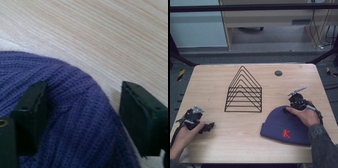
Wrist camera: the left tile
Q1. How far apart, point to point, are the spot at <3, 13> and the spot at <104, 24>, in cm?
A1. 8.5 centimeters.

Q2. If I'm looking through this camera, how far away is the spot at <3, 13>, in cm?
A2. 13.3 centimeters.

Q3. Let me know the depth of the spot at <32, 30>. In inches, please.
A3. 5.1 inches.

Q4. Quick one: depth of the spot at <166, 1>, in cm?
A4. 13.5 centimeters.

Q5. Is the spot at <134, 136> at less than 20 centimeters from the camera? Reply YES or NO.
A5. YES.

